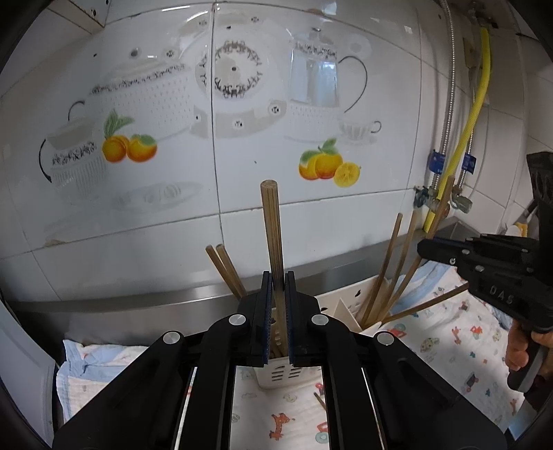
<question>At what distance from the camera does pixel (312, 387) appear? [millimeters] Tell me briefly.</question>
<answer>I'd say 249 millimetres.</answer>
<question>Estimate depth: pixel (325, 276). [millimeters] Tell me briefly.</question>
<answer>Around 335 millimetres.</answer>
<question>What depth would a depth sensor at the camera report for pixel (366, 261)? [millimeters] Tell me briefly.</question>
<answer>Its depth is about 360 millimetres.</answer>
<question>How far is pixel (406, 156) from where the picture was taken? [millimeters] Tell me briefly.</question>
<answer>Its depth is about 308 millimetres.</answer>
